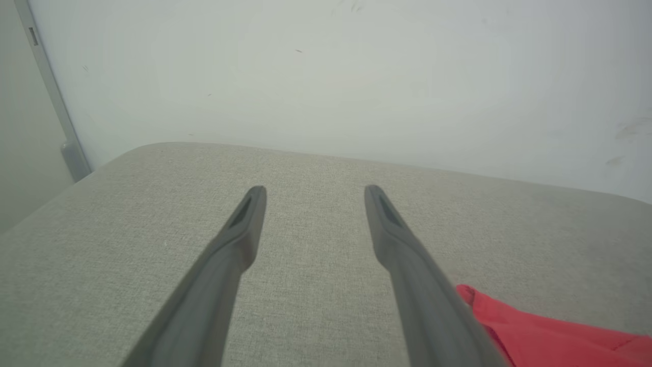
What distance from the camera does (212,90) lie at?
0.597 meters

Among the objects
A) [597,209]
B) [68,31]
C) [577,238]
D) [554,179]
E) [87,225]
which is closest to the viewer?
[87,225]

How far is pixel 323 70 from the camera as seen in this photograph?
55.5 centimetres

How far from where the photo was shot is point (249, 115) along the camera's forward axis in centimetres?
62.3

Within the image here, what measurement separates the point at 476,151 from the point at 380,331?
1.888 ft

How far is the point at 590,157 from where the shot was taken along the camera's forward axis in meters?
0.618

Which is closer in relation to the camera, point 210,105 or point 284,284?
point 284,284

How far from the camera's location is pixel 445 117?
1.937 feet

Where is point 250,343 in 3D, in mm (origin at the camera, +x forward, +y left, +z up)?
(187, 56, -128)

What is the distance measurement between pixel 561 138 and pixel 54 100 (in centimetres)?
130.3

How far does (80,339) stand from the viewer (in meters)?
0.174

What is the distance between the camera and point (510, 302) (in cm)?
23.6

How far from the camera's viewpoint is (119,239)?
0.256 m

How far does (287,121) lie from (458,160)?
45.1 centimetres

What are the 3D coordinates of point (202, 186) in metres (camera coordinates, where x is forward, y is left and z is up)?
(0.348, 0.171, -0.016)

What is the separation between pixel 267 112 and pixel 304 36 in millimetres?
193

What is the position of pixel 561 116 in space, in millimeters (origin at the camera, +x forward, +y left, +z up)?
(572, -560, 139)

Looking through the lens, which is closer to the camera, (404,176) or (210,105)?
(404,176)

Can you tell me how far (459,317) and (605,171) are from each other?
92.9 centimetres

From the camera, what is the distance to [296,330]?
0.198 metres

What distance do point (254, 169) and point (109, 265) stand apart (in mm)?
219

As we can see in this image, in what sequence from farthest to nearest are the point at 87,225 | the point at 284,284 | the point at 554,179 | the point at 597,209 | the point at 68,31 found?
the point at 554,179, the point at 68,31, the point at 597,209, the point at 87,225, the point at 284,284
